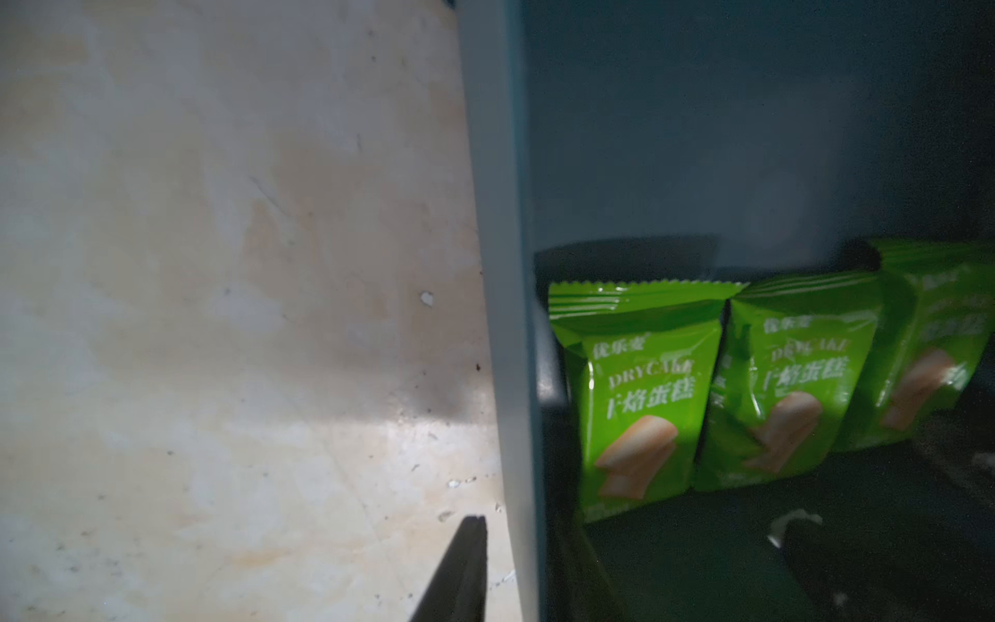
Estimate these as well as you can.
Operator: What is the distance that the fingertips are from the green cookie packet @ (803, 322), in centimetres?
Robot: 9.5
